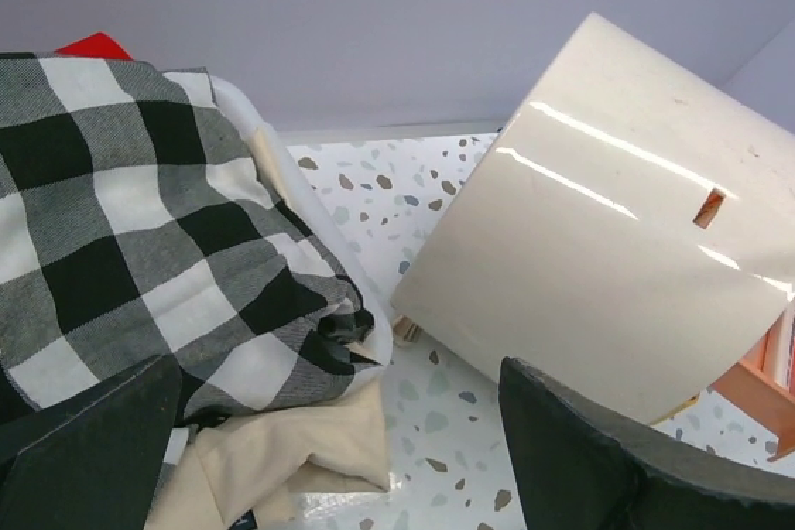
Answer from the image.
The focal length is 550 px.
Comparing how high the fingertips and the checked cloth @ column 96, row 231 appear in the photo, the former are lower.
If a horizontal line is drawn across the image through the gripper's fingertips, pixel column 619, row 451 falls below it.
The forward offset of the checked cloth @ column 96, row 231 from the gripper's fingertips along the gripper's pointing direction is 0.134 m.
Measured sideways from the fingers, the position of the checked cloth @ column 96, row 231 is 0.136 m left.
